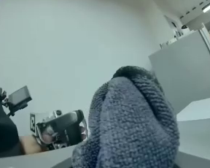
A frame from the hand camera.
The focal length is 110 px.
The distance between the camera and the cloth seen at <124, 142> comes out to 2 in.
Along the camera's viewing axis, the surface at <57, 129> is 9 in out.
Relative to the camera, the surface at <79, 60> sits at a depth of 32 in.
